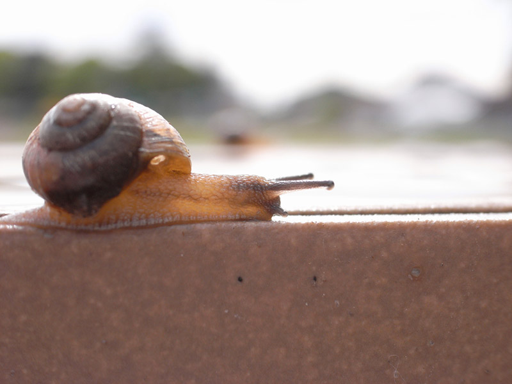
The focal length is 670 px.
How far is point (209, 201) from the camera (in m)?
0.082
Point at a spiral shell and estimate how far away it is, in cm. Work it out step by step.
Location: (98, 150)
Edges: (24, 168), (177, 132)
Size in the image = √((177 − 24)² + (168 − 132)²) = 157 px
Physical size ≈ 1.8 cm
Distance from the camera = focal length × physical size ÷ size in the image = 670 × 1.8 ÷ 157 = 7.7 cm
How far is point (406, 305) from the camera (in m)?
0.076
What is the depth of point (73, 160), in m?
0.076
